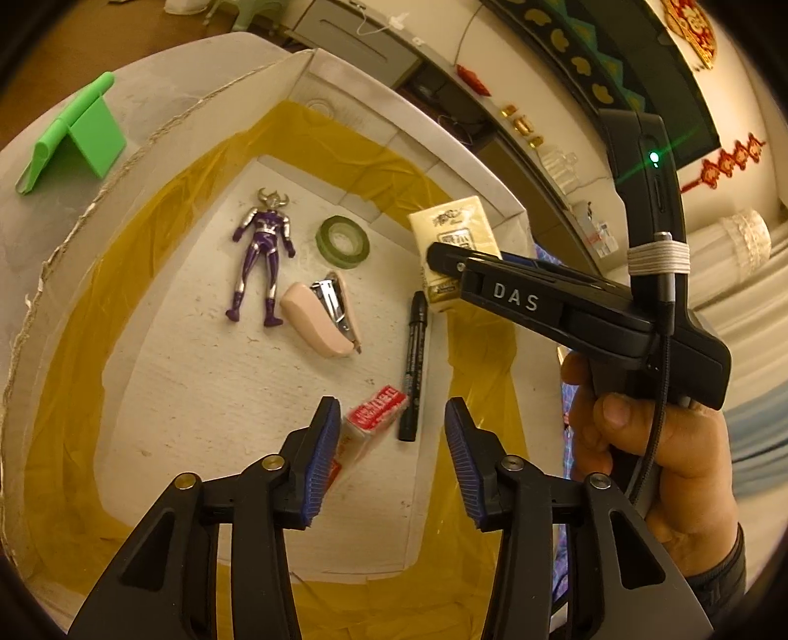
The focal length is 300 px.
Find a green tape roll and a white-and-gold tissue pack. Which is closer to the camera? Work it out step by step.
Green tape roll: at (344, 242), depth ≈ 25.5 cm
White-and-gold tissue pack: at (455, 223), depth ≈ 19.2 cm
Compare the depths: 19.2 < 25.5
Closer: white-and-gold tissue pack
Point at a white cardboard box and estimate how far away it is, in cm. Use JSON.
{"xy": [458, 162], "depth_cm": 20.8}
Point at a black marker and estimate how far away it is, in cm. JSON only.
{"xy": [413, 364], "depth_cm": 24.9}
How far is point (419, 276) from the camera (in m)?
0.301
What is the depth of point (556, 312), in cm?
9.4
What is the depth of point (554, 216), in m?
1.322
